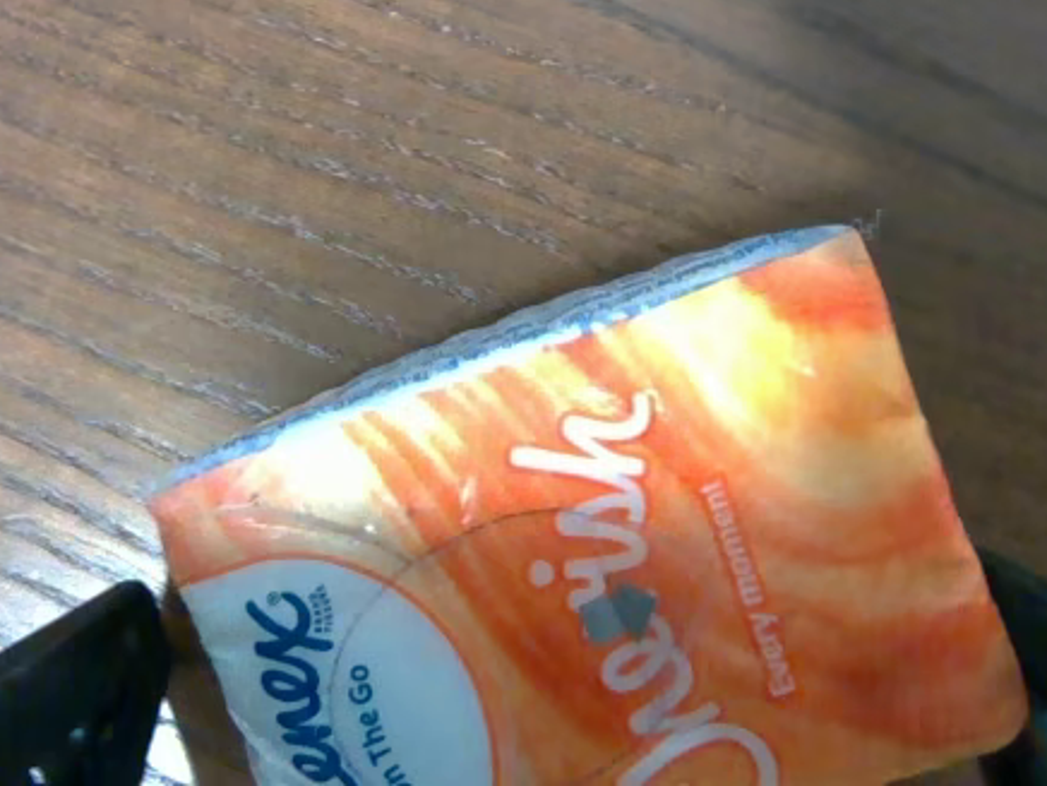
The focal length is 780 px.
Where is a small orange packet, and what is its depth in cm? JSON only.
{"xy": [579, 558], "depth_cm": 7.3}
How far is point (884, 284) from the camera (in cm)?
10.2
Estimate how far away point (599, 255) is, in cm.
10.2
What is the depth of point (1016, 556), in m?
0.100
